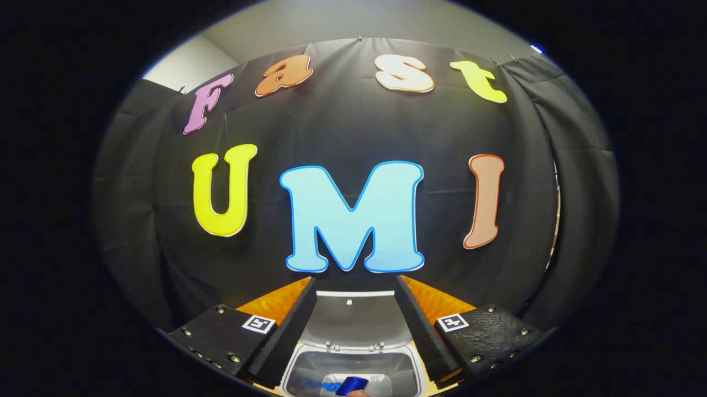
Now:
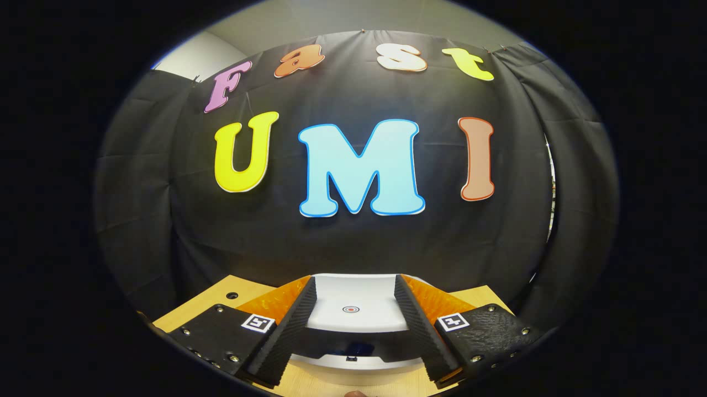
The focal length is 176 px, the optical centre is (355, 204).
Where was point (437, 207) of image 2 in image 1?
[436, 258]
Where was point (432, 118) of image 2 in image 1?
[439, 156]
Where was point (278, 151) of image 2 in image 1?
[259, 193]
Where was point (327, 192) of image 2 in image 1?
[315, 248]
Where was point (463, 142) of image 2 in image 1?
[472, 187]
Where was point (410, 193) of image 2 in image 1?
[408, 250]
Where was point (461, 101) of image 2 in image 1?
[471, 131]
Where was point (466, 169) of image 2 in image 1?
[472, 218]
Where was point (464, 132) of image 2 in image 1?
[474, 174]
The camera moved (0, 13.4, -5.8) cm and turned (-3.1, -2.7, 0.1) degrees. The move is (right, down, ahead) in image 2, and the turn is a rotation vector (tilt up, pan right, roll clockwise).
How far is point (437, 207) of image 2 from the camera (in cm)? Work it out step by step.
In image 1: (436, 258)
Lens distortion: too large to triangulate
Depth ≈ 47.2 cm
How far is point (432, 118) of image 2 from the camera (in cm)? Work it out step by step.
In image 1: (439, 156)
Lens distortion: too large to triangulate
Depth ≈ 42.3 cm
